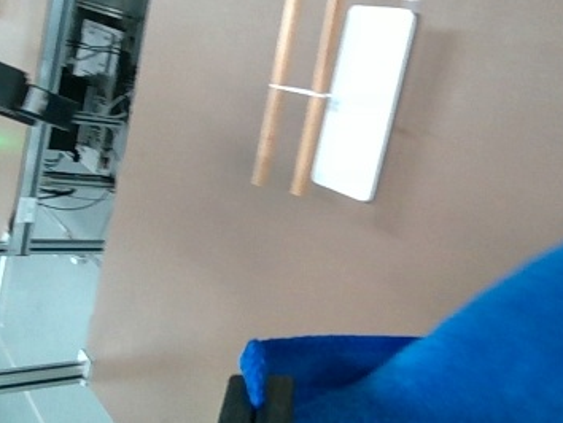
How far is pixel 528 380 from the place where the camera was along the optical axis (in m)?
0.204

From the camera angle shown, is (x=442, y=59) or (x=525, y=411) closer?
(x=525, y=411)

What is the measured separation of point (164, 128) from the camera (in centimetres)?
117.1

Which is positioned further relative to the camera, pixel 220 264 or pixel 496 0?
pixel 220 264

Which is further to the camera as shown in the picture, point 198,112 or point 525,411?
point 198,112

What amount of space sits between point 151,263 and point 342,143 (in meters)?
0.545

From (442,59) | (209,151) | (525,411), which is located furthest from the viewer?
(209,151)

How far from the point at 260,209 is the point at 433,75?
352 mm

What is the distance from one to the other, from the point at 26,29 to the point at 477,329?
1.922 meters

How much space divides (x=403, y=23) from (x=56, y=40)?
4.314 feet

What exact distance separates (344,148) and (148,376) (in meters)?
0.643

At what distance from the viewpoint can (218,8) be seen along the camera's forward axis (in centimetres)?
104.5

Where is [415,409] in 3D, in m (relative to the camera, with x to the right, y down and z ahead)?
(0.040, 0.058, 0.182)

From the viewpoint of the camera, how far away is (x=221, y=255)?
1.009 metres

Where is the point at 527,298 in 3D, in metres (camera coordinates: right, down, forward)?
(0.094, 0.033, 0.234)

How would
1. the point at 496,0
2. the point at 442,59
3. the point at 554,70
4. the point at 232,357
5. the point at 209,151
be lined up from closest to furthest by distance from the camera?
the point at 554,70 < the point at 496,0 < the point at 442,59 < the point at 232,357 < the point at 209,151

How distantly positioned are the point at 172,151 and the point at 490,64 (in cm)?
66.1

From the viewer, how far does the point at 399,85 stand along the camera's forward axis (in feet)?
2.398

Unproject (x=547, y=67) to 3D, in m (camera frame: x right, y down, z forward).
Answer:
(0.262, -0.142, 0.590)

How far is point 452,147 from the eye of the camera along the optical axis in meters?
0.675

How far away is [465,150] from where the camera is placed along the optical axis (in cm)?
66.2

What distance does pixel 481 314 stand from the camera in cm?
21.8

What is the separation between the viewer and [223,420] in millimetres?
138
